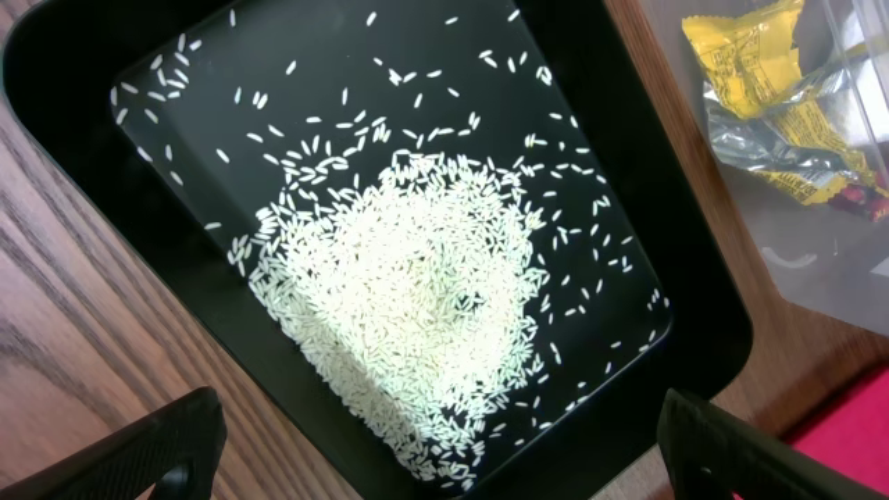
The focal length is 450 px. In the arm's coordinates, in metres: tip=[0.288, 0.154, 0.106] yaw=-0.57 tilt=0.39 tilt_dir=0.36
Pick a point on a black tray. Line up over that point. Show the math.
Black tray: pixel (113, 32)
Where the gripper would land: (382, 289)
Error right in the picture ≈ -0.092 m
Error up in the picture ≈ 0.098 m
Picture right, in the arm's axes = (cos(yaw), sin(yaw)) = (cos(-0.57), sin(-0.57)) = (0.842, -0.540)
Picture up, in the arm's axes = (-sin(yaw), cos(yaw)) = (0.540, 0.842)
Move = error right × picture right + error up × picture up = -0.092 × (0.842, -0.540) + 0.098 × (0.540, 0.842) = (-0.025, 0.132) m
New position = tip + move = (0.288, 0.154) + (-0.025, 0.132) = (0.263, 0.286) m
Length of the move = √((-0.025)² + 0.132²) = 0.134 m
Lined up to begin with (within 0.02 m)? 0.134 ≥ 0.02, so no
